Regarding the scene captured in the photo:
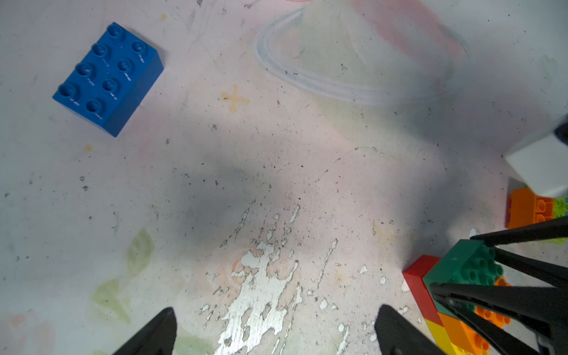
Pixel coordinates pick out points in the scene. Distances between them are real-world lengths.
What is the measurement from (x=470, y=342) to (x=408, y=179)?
0.13m

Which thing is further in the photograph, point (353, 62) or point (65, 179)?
point (353, 62)

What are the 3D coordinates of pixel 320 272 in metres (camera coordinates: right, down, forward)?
(0.032, 0.078, 0.178)

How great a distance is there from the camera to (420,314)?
7.78 inches

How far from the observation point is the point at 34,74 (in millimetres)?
145

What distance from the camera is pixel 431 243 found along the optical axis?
21.5 cm

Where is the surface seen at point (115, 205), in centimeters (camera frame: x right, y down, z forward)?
(-12.2, 1.9, 14.4)

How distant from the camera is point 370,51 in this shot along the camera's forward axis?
0.762ft

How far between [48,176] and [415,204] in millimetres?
310

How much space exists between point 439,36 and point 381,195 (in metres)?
0.21

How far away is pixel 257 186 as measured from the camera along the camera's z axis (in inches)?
6.88

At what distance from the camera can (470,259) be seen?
6.87 inches

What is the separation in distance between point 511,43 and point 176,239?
0.47 metres

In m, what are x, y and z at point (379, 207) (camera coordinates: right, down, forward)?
(0.093, 0.029, 0.204)

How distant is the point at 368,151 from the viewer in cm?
21.1

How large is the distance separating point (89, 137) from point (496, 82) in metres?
0.44

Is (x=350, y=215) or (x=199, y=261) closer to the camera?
(x=199, y=261)

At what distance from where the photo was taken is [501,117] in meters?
0.28

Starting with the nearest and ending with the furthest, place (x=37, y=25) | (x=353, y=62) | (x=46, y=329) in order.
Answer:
(x=46, y=329) → (x=37, y=25) → (x=353, y=62)

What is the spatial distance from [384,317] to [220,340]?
12.6cm

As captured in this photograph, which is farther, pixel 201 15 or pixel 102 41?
pixel 201 15

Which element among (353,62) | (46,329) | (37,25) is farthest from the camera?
(353,62)

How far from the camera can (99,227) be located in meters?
0.14
